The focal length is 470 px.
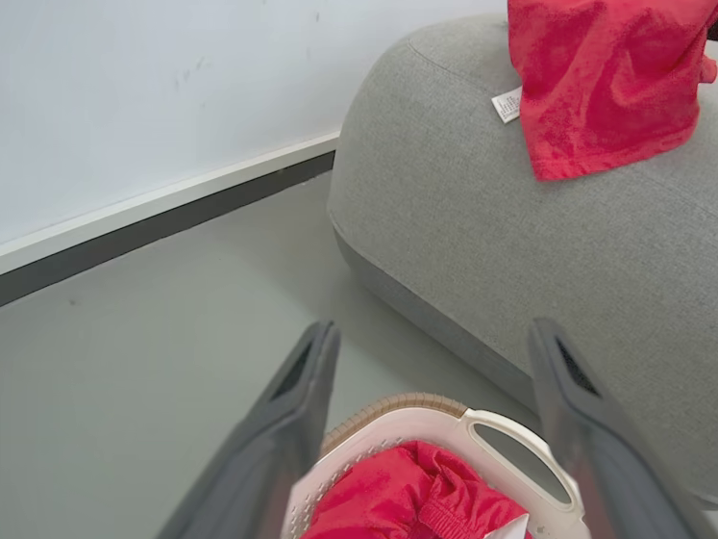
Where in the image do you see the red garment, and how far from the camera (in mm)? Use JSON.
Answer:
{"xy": [605, 74], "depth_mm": 335}

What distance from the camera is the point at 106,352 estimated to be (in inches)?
20.20

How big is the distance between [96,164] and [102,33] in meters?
0.133

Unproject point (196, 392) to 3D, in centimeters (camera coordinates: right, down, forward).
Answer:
(-16.6, 12.7, 49.7)

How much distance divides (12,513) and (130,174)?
0.356m

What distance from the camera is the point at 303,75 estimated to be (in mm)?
689

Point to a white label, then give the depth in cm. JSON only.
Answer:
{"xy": [507, 105], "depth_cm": 39.6}

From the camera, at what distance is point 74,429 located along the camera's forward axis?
0.447m

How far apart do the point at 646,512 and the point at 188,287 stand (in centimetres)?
59.8

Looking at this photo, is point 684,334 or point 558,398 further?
point 684,334

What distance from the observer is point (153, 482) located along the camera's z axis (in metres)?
0.422

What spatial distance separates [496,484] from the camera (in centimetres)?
36.0

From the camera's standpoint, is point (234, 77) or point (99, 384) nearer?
point (99, 384)

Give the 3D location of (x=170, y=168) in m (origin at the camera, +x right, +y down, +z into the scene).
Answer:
(-0.228, -0.122, 0.611)

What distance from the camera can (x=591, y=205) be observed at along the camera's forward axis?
1.185 ft

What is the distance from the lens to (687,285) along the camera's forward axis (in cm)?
32.9

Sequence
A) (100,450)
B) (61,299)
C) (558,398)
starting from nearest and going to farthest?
(558,398) < (100,450) < (61,299)

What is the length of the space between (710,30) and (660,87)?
5.3 cm

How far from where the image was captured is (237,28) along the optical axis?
1.870ft
